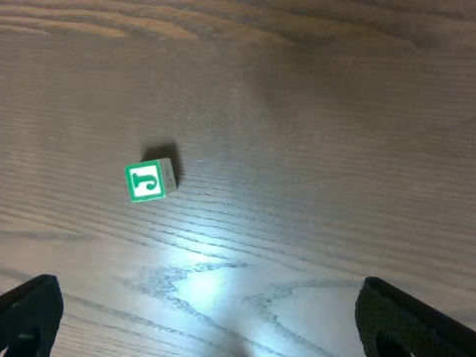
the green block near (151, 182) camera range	25 cm.
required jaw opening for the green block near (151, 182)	4 cm.
